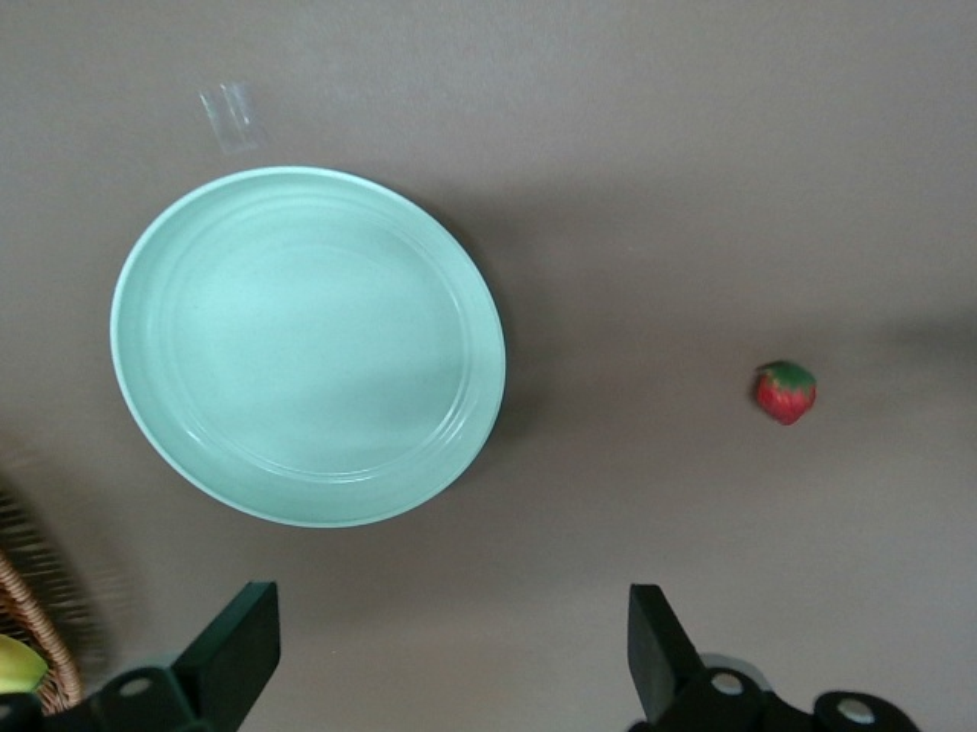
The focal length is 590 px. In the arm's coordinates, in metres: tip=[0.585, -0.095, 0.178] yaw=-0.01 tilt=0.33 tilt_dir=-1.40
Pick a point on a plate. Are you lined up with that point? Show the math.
Plate: at (307, 334)
Going straight down, the gripper lands at: (452, 359)
Gap right in the image ≈ -0.077 m
Gap up in the image ≈ 0.016 m
Image right, in the arm's axes = (cos(yaw), sin(yaw)) = (cos(-0.01), sin(-0.01)) = (1.000, -0.010)
Image up, in the arm's axes = (-sin(yaw), cos(yaw)) = (0.010, 1.000)
Move = gap right × image right + gap up × image up = -0.077 × (1.000, -0.010) + 0.016 × (0.010, 1.000) = (-0.077, 0.017) m
Target = tip + move = (0.585, -0.095) + (-0.077, 0.017) = (0.508, -0.078) m
Length of the move = √((-0.077)² + 0.017²) = 0.079 m
Lined up (within 0.02 m)? 0.079 ≥ 0.02, so no
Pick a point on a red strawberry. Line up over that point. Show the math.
Red strawberry: at (785, 385)
Going straight down, the gripper lands at: (452, 359)
Gap right in the image ≈ 0.188 m
Gap up in the image ≈ -0.021 m
Image right, in the arm's axes = (cos(yaw), sin(yaw)) = (cos(-0.01), sin(-0.01)) = (1.000, -0.010)
Image up, in the arm's axes = (-sin(yaw), cos(yaw)) = (0.010, 1.000)
Move = gap right × image right + gap up × image up = 0.188 × (1.000, -0.010) + (-0.021) × (0.010, 1.000) = (0.188, -0.023) m
Target = tip + move = (0.585, -0.095) + (0.188, -0.023) = (0.773, -0.118) m
Length of the move = √(0.188² + (-0.023)²) = 0.189 m
Already lined up (within 0.02 m)? 0.189 ≥ 0.02, so no
